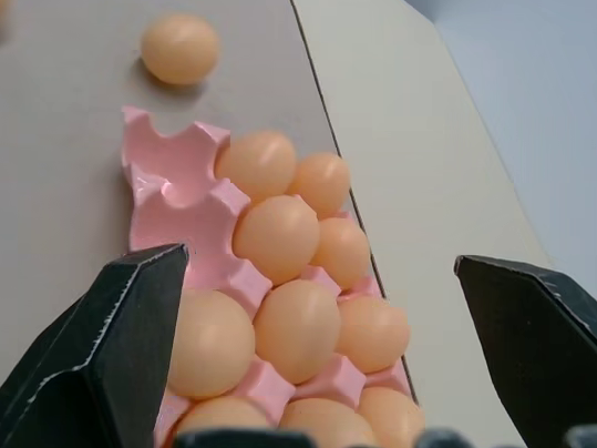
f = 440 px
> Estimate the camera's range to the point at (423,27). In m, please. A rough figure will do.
Approximately 0.74m.
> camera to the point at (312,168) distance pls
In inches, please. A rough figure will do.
Approximately 10in.
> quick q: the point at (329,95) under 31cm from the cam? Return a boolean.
False
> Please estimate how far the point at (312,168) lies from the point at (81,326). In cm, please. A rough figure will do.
Approximately 21cm.
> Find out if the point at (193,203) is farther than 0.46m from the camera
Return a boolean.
False
